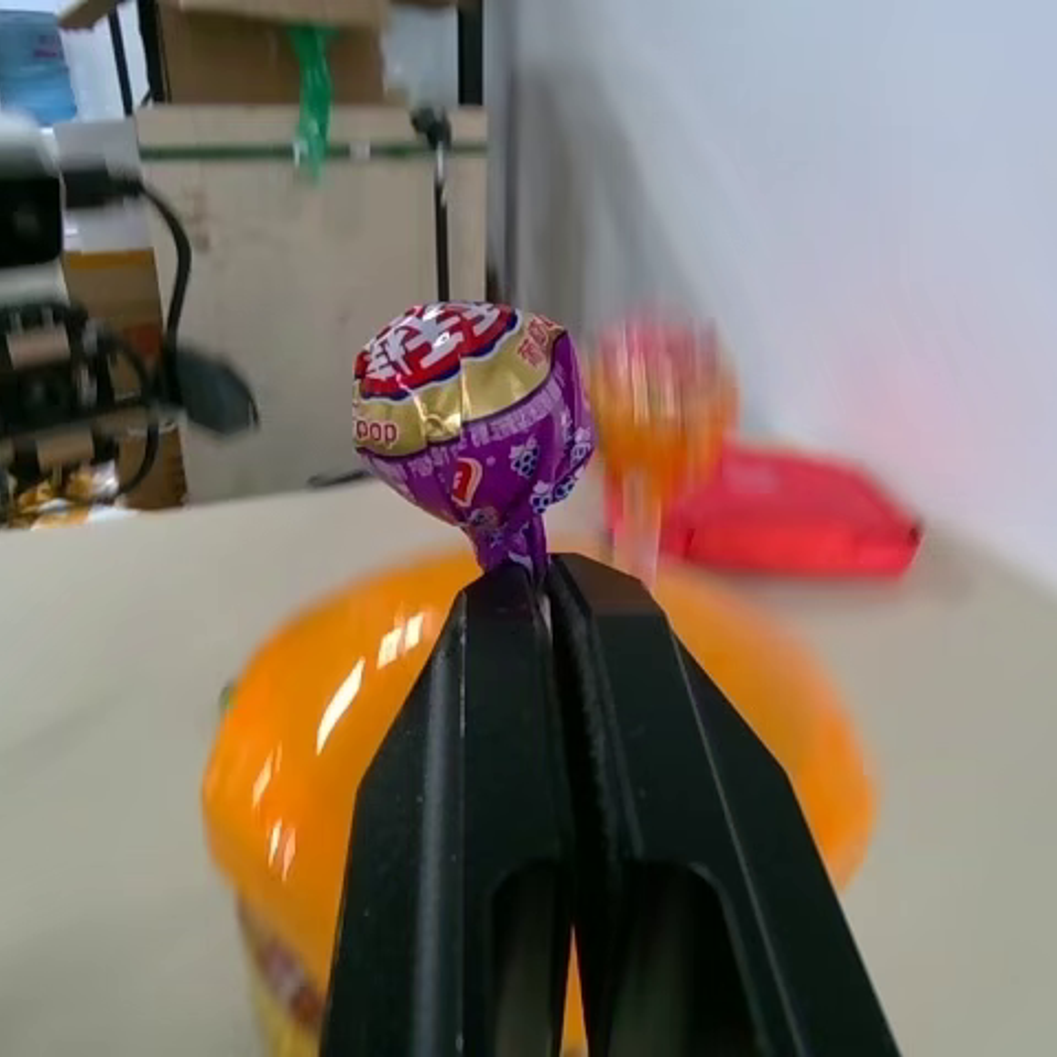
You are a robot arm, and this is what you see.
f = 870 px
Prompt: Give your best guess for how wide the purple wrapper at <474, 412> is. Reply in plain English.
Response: The width of the purple wrapper at <474, 412> is 1.2 inches.

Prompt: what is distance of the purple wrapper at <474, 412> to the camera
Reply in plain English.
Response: The estimated depth of the purple wrapper at <474, 412> from the camera is 3.8 inches.

